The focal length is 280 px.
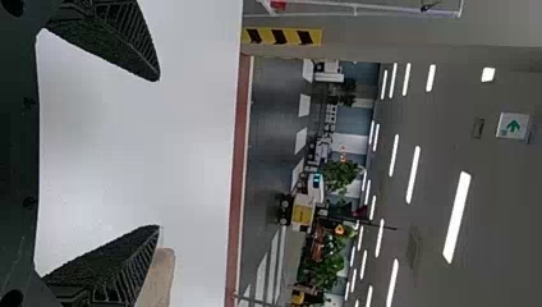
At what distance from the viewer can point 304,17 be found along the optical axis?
190.1cm

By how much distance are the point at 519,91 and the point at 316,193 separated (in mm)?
4908

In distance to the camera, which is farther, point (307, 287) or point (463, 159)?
point (307, 287)

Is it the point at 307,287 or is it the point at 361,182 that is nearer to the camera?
the point at 307,287

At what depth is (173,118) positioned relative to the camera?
1.136ft

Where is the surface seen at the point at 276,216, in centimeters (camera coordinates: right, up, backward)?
(11.1, -127.2, -547.0)

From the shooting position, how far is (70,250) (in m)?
0.229

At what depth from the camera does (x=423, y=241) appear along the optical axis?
4806mm

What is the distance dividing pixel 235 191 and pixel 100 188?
2.953 meters

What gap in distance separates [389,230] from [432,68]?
13.892 feet

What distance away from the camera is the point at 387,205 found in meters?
7.987

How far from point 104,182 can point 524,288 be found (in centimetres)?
326.0

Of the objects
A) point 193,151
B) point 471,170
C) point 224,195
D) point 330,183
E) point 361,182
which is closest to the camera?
point 193,151

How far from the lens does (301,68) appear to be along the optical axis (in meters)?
6.164

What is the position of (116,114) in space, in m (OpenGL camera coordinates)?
(-0.144, 0.035, -0.258)

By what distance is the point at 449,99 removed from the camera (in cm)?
452.2

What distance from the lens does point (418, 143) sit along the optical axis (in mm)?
5900

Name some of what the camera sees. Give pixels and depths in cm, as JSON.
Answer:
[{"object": "ceiling", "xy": [448, 115], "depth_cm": 450.7}, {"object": "white sign", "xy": [523, 118], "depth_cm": 244.1}]
